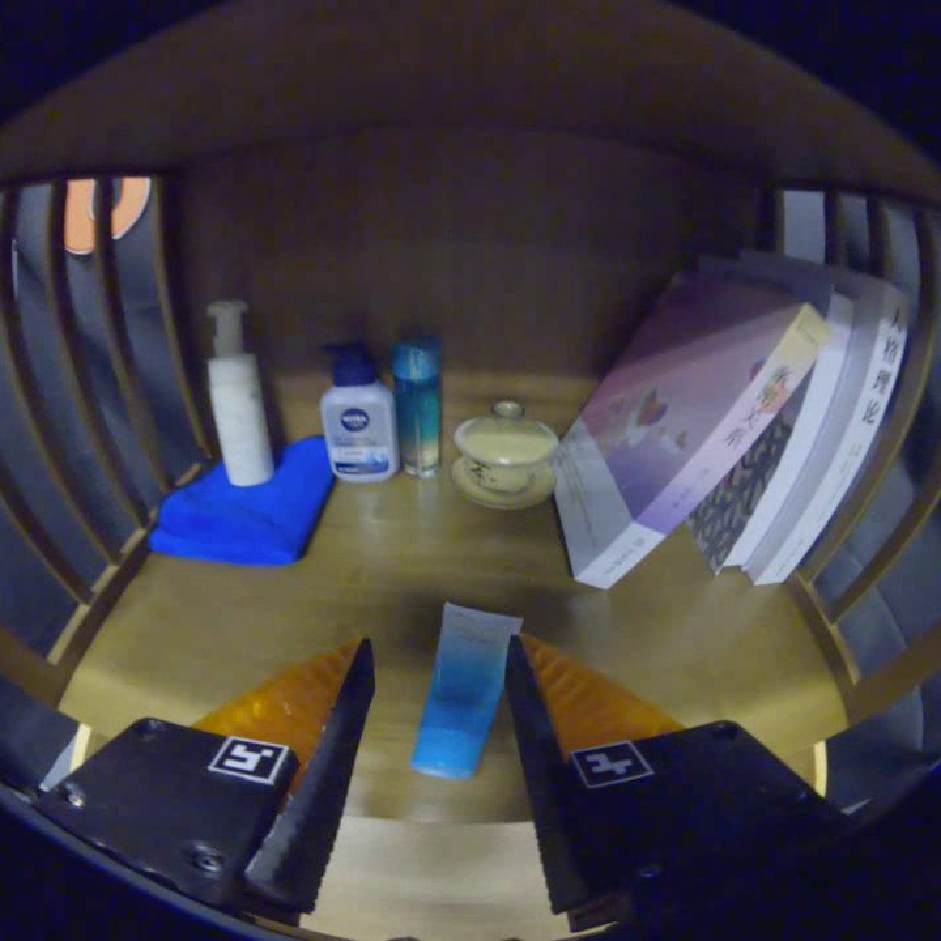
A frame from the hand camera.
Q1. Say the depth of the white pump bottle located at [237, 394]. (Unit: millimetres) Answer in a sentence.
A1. The z-distance from the camera to the white pump bottle located at [237, 394] is 308 millimetres.

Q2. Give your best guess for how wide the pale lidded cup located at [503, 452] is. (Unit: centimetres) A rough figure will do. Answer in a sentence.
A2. The width of the pale lidded cup located at [503, 452] is 7 centimetres.

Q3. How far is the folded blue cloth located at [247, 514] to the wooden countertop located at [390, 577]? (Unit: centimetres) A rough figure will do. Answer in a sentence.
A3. The folded blue cloth located at [247, 514] and the wooden countertop located at [390, 577] are 12 centimetres apart.

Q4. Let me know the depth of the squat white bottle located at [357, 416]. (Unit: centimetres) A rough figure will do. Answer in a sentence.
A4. Looking through the camera, the squat white bottle located at [357, 416] is about 33 centimetres away.

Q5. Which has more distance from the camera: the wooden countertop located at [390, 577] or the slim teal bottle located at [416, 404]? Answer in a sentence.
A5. Ranking the slim teal bottle located at [416, 404] and the wooden countertop located at [390, 577] by depth, the farther comes out as the slim teal bottle.

